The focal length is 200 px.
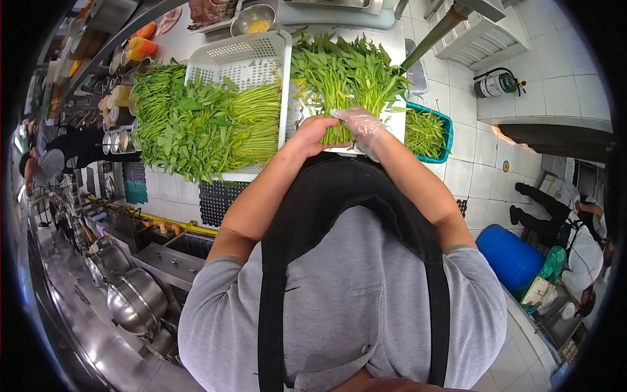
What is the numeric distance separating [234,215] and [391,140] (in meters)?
0.374

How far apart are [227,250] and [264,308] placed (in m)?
0.161

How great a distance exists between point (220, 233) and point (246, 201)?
0.087 m

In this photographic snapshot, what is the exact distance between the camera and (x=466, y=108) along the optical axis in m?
1.237

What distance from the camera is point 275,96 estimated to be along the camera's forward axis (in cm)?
53.7

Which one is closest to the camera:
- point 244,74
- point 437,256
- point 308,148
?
point 437,256

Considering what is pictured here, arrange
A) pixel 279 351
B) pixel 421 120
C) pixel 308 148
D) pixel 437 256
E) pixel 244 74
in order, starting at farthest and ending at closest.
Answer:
1. pixel 421 120
2. pixel 244 74
3. pixel 308 148
4. pixel 437 256
5. pixel 279 351

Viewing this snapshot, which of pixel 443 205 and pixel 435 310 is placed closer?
pixel 435 310

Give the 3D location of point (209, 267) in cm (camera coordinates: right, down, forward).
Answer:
(-16.3, 11.6, 26.8)

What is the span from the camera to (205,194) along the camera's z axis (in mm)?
1611

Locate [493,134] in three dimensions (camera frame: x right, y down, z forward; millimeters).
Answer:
(1649, -541, 1230)

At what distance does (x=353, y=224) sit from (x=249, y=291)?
0.532 ft

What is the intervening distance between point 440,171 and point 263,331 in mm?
1643

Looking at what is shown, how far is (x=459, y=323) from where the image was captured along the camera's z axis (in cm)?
14.0

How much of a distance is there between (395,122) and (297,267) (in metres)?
0.526

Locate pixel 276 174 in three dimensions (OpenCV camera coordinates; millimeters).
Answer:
(-80, -41, 424)

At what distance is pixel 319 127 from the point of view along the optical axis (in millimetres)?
438

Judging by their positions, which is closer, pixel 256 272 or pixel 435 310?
pixel 435 310

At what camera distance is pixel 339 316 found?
17.3 centimetres

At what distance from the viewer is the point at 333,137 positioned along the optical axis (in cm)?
48.4

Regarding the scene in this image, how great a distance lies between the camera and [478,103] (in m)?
1.182

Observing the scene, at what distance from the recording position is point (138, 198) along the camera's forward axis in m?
1.808

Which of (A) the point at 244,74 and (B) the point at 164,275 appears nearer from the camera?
(A) the point at 244,74
